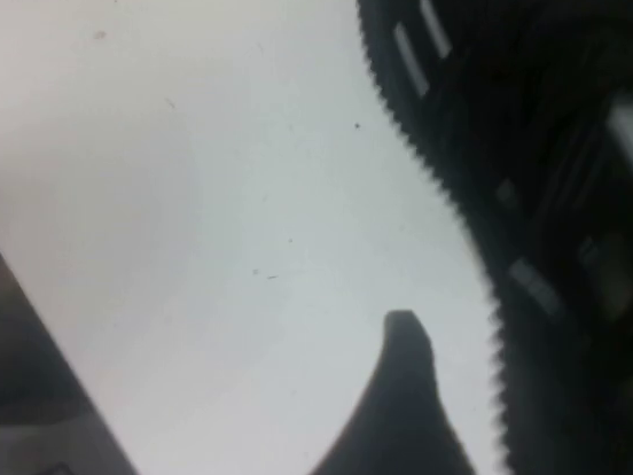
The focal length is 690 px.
Prompt: What distance separates pixel x=145, y=172 from the camera?
Response: Maybe 46.2 cm.

Prompt: Pixel x=292, y=109 is how far from the camera?
Response: Depth: 47.3 cm.

Prompt: Is it the case that pixel x=91, y=83 lies farther from the camera than pixel x=427, y=466? Write 1 for yes and 0 for no.
Response: 1

Prompt: Can you measure pixel x=162, y=76 to pixel x=242, y=324?
Response: I'd say 18.6 cm.

Prompt: the depth at pixel x=242, y=324?
Response: That's 42.9 cm.

